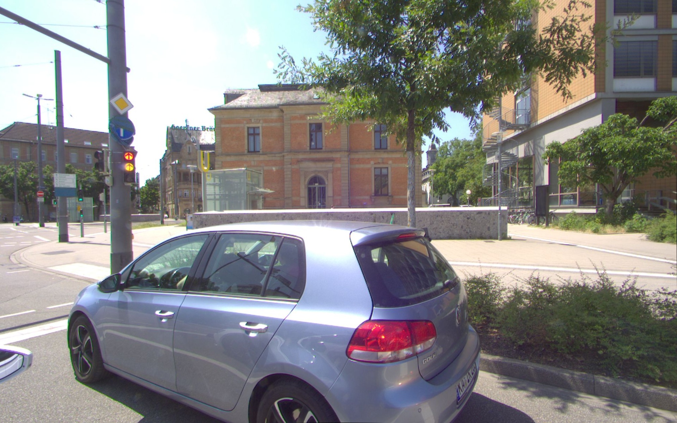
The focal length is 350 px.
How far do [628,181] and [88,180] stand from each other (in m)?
83.6

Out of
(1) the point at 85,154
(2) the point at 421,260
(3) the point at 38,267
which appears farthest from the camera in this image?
(1) the point at 85,154

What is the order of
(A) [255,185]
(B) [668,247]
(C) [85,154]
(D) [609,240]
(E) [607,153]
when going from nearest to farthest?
(B) [668,247] < (D) [609,240] < (E) [607,153] < (A) [255,185] < (C) [85,154]

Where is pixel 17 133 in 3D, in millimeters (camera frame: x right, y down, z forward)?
(-64525, -16383, 69543)

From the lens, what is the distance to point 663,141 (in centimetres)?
1653

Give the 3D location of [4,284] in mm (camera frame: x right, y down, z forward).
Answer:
(-7724, 1479, 7992)

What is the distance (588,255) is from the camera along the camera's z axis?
10.1 m

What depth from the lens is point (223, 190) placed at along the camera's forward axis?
2482cm

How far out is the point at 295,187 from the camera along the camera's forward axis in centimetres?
3282

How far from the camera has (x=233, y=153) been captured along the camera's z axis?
33.8m

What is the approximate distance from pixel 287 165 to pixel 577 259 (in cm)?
2680

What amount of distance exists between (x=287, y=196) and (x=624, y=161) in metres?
24.7

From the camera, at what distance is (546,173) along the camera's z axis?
26.5 m

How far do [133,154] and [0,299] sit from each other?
13.6 feet

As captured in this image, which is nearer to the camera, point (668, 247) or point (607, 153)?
point (668, 247)

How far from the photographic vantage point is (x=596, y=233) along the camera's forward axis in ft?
55.2

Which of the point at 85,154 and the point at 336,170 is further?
the point at 85,154

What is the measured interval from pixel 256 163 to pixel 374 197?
11919 millimetres

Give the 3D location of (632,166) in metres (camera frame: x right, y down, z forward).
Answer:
(14.10, -2.39, 16.66)

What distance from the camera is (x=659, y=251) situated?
36.0ft

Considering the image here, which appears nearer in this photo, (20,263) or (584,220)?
(20,263)

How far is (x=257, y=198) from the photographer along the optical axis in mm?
26186

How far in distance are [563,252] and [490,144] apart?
28.3 metres
